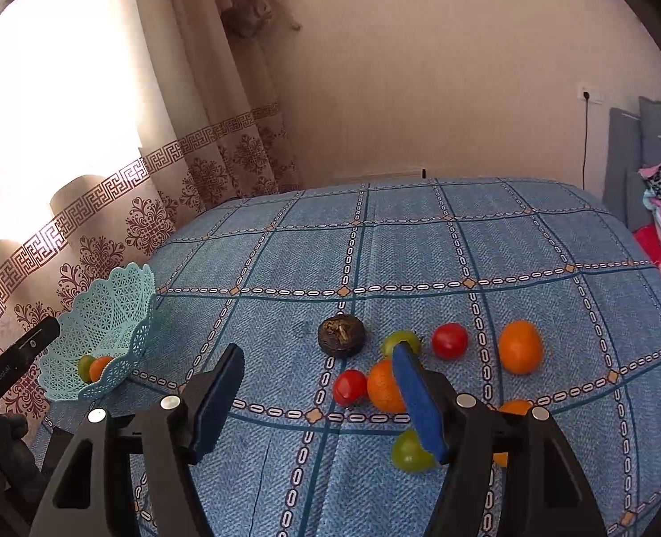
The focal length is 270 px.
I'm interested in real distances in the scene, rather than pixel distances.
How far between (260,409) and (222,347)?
0.264ft

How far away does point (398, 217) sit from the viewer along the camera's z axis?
0.37 m

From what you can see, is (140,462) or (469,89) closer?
(140,462)

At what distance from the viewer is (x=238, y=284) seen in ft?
1.03

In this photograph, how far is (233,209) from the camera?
519 mm

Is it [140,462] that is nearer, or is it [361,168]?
[140,462]

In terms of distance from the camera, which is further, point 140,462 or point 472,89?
point 472,89

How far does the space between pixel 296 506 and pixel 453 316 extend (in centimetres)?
19.6

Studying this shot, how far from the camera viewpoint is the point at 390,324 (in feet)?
0.77

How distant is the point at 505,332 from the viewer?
173 mm

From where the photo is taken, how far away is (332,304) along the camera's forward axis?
0.875 feet

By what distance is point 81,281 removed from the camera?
1.130ft

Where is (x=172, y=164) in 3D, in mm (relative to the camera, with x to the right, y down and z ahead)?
(-365, -248, 532)

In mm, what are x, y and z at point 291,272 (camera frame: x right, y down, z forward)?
(-45, 4, 314)

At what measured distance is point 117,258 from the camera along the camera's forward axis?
1.506 ft

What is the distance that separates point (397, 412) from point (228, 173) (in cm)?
73.8

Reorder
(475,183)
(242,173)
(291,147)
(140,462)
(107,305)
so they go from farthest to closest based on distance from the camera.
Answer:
(291,147) → (242,173) → (475,183) → (107,305) → (140,462)

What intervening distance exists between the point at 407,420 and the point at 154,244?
55.5cm

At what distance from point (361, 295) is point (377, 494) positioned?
7.12 inches

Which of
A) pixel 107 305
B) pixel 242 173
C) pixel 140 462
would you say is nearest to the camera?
pixel 140 462

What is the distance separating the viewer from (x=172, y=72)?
0.47 m

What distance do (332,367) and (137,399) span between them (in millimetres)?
200

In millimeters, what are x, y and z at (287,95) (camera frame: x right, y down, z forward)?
(-180, -762, 1029)
